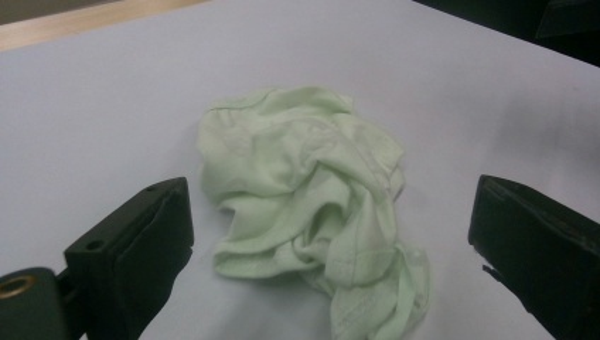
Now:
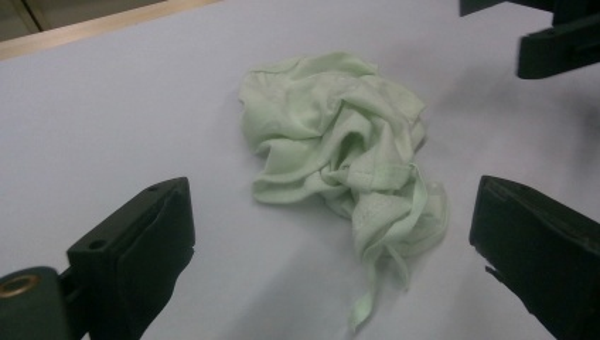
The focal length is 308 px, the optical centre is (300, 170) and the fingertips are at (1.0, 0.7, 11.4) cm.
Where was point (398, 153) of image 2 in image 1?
[381, 231]
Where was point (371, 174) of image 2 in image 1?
[352, 265]
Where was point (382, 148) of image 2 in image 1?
[364, 227]
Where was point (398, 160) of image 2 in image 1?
[381, 243]
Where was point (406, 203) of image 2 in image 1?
[392, 295]
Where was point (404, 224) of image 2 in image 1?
[390, 326]
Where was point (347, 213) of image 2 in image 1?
[322, 288]
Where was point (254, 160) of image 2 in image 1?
[215, 217]
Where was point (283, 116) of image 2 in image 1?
[250, 172]
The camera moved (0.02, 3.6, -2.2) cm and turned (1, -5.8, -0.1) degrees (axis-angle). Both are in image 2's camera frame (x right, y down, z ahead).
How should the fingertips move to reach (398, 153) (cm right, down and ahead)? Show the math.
In image 1: (381, 231)
Lens distortion: small
With the camera's turn undone = (381, 231) rotated by (-1, 5.8, 0.1) degrees = (416, 239)
Shift in y = 239 - 153 = 86 px
Pixels from centre = 239 - 170 = 69 px
Depth = (focal length * move down - pixels from centre * move ahead) / shift = (308 * 3.6 - 69 * (-2.2)) / 86 = (1108.8 - (-151.8)) / 86 = 1260.6 / 86 = 14.7 cm
Right of the camera = (x - centre x) * depth / focal length = (398 - 300) * 14.7 / 308 = 4.7 cm
Down from the camera = (y - centre y) * depth / focal length = (153 - 170) * 14.7 / 308 = -0.8 cm
From the fingertips = (right, down, depth) - fingertips = (4.7, -0.8, 14.7) - (1.0, 0.7, 11.4) = (3.7, -1.5, 3.3) cm
Between the fingers? no
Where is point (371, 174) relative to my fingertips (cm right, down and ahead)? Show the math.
In image 1: (352, 265)
Lens distortion: small
With the camera's turn undone = (352, 265) rotated by (-1, 5.8, 0.1) degrees = (385, 273)
Shift in y = 273 - 174 = 99 px
Pixels from centre = 273 - 170 = 103 px
Depth = (focal length * move down - pixels from centre * move ahead) / shift = (308 * 3.6 - 103 * (-2.2)) / 99 = (1108.8 - (-226.6)) / 99 = 1335.4 / 99 = 13.5 cm
Right of the camera = (x - centre x) * depth / focal length = (371 - 300) * 13.5 / 308 = 3.1 cm
Down from the camera = (y - centre y) * depth / focal length = (174 - 170) * 13.5 / 308 = 0.2 cm
From the fingertips = (right, down, depth) - fingertips = (3.1, 0.2, 13.5) - (1.0, 0.7, 11.4) = (2.1, -0.5, 2.1) cm
Between the fingers? no
